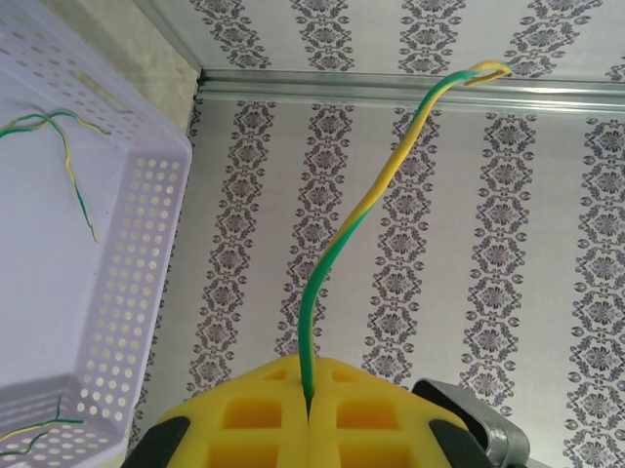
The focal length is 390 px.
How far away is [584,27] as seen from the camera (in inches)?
17.04

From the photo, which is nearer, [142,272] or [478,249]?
[142,272]

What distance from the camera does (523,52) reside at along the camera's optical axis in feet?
1.60

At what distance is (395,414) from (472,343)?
52.5 cm

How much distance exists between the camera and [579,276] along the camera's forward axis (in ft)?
1.69

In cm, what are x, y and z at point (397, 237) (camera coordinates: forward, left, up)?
(57.5, -13.7, 0.0)

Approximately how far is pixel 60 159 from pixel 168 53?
23.4 centimetres

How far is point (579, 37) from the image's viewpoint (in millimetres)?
449

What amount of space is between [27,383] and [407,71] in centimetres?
60.6

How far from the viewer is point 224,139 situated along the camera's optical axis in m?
0.66

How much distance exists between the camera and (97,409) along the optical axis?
403 mm

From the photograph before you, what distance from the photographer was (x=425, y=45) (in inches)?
19.90

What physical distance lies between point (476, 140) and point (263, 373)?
58.2 centimetres

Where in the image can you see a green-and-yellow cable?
(337, 245)

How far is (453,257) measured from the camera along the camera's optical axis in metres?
0.55

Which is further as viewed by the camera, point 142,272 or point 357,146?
point 357,146

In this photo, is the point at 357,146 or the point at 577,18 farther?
the point at 357,146

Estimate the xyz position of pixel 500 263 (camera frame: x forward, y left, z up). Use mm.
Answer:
(539, -274, -37)
